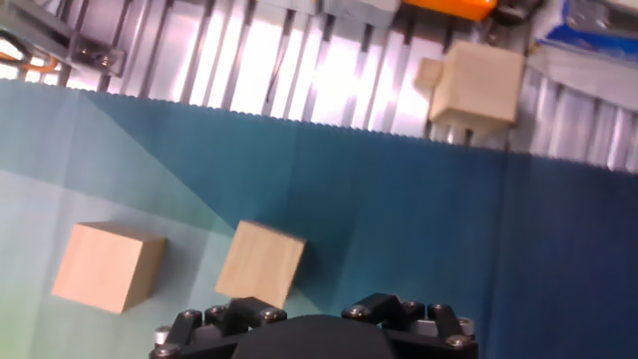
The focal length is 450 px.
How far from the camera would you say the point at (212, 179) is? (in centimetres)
43.5 cm
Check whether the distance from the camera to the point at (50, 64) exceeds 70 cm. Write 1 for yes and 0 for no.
0
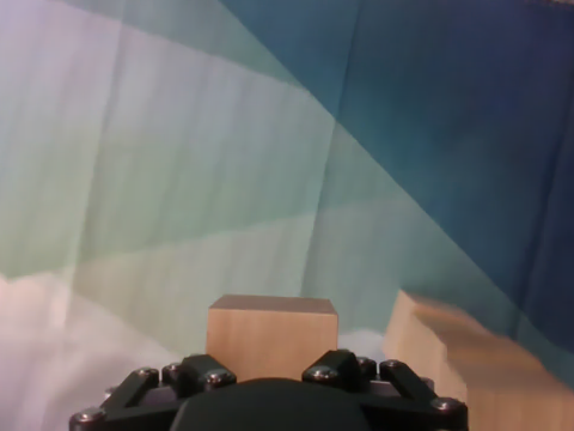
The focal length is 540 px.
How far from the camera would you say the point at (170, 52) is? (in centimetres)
50.9 cm
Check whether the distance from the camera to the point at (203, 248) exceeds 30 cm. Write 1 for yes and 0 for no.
1
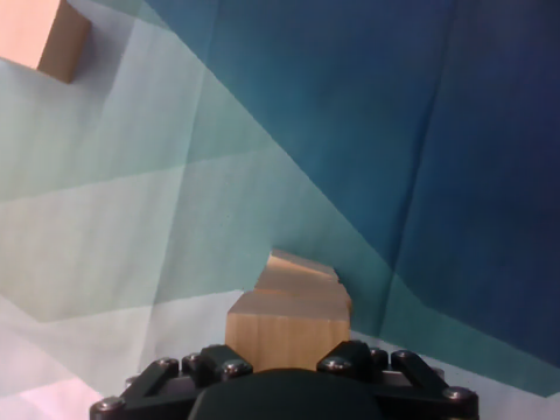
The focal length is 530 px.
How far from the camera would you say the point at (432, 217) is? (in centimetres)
47.7 cm
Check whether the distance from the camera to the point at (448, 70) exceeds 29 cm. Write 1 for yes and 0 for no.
1
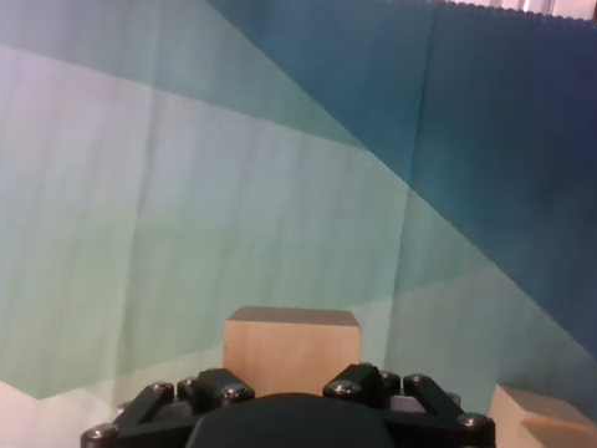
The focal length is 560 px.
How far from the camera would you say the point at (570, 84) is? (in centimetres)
44.3 cm
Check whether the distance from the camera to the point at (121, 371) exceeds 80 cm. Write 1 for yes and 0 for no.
0
